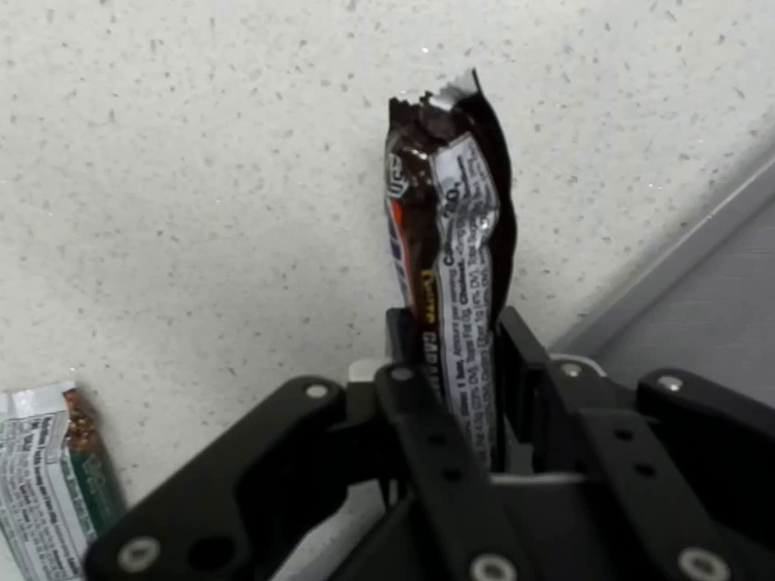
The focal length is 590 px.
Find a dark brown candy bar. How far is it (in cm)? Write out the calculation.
Location: (450, 174)
Endpoints: (399, 278), (511, 267)
Size in the image = sqrt((511 - 399)**2 + (278 - 267)**2) = 113 px
True size ~ 2.8 cm
Depth = focal length * true size / size in the image = 590 * 2.8 / 113 = 14.6 cm
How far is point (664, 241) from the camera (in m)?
0.208
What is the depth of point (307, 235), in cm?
21.5
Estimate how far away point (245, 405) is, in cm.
23.7
